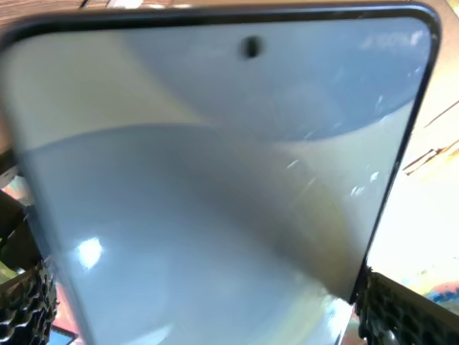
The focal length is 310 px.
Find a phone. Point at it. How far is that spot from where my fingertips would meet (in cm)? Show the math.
Where the fingertips would meet: pixel (208, 283), depth ≈ 9.5 cm
Phone: pixel (208, 123), depth ≈ 7.1 cm
Ahead = object depth - fingertip depth = 7.1 - 9.5 = -2.4 cm
Right of the fingertips ≈ 0.0 cm
Down from the fingertips ≈ -4.5 cm
Distance = √(ahead² + right² + down²) = √((-2.4)² + 0.0² + (-4.5)²) = 5.1 cm
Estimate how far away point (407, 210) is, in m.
1.044
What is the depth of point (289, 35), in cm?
6.4
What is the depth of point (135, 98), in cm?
6.6
